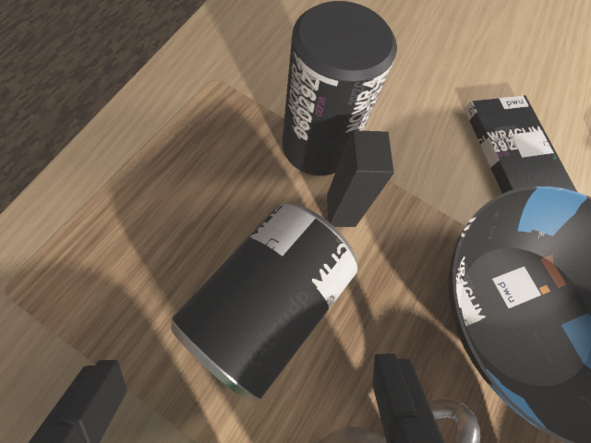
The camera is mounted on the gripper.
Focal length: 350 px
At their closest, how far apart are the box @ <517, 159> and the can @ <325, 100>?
5 in.

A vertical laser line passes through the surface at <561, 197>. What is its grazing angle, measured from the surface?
16°.

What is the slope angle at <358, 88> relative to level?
90°.

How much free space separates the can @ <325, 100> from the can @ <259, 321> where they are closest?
2 in.

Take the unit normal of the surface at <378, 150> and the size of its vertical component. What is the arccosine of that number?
0°.

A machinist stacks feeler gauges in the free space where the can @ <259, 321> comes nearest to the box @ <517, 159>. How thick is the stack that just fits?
7 in.

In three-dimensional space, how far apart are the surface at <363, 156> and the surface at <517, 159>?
8 in.

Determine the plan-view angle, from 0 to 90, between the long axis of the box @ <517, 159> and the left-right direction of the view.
79°.

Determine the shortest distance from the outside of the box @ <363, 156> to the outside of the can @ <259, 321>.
1 in.

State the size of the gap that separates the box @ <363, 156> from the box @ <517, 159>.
6 in.

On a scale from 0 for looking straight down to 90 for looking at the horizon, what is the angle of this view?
22°.

